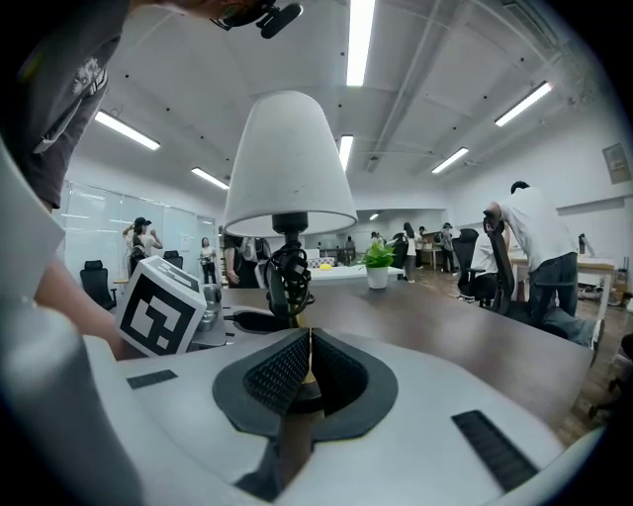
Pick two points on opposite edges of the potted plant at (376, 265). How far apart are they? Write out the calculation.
Actual size ≈ 12.6 cm
Endpoints: (361, 262), (388, 269)
Size in the image = √((388 − 361)² + (269 − 262)²) = 28 px
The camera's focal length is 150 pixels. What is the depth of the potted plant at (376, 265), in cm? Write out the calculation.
Depth = focal length × actual size ÷ size in the image = 150 × 12.6 ÷ 28 = 67.5 cm
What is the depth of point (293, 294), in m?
0.166
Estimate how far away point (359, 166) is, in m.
3.682
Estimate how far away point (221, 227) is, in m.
4.279
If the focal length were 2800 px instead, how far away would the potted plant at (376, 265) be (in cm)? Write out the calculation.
Depth = focal length × actual size ÷ size in the image = 2800 × 12.6 ÷ 28 = 1260.0 cm
